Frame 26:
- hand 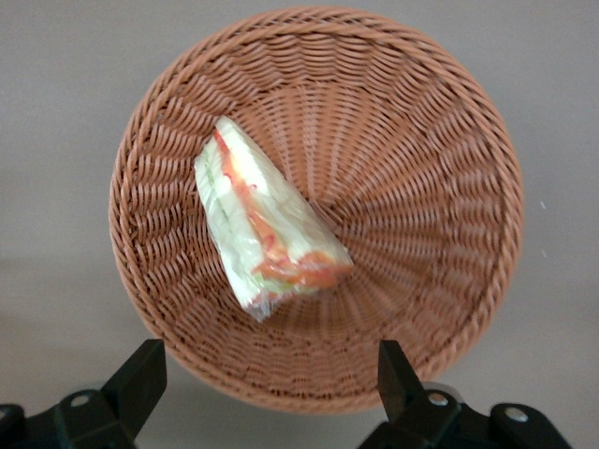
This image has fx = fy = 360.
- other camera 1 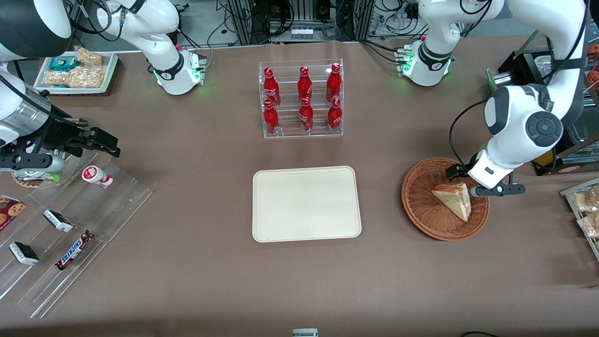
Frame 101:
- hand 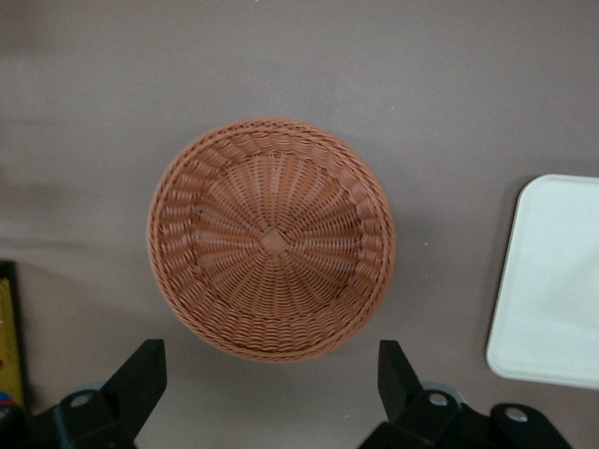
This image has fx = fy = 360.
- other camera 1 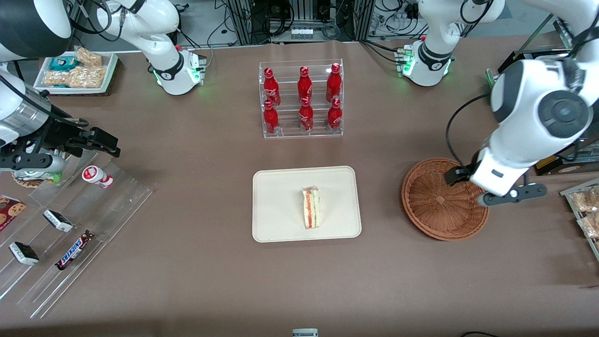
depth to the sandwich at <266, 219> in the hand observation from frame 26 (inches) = 8
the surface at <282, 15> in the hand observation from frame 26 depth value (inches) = 9
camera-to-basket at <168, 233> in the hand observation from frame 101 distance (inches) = 18
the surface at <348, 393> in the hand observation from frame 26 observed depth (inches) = 11
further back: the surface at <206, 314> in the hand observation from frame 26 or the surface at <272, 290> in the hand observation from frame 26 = surface at <206, 314> in the hand observation from frame 26
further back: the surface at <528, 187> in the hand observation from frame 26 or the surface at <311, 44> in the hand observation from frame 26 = surface at <528, 187> in the hand observation from frame 26
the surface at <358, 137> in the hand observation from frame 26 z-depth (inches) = 11
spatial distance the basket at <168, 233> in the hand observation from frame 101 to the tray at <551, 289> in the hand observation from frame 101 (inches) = 19
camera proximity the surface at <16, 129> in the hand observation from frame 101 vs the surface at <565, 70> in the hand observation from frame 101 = surface at <565, 70> in the hand observation from frame 101
